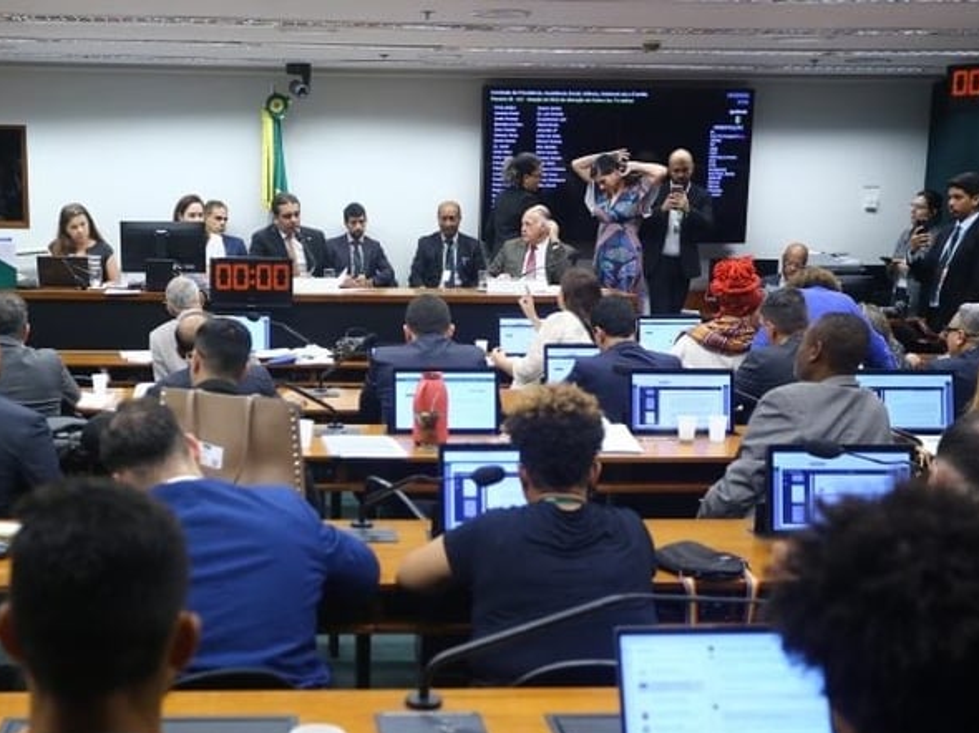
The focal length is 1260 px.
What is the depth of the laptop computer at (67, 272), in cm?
851.6
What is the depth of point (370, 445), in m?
4.875
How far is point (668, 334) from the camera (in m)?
7.000
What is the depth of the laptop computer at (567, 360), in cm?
599.6
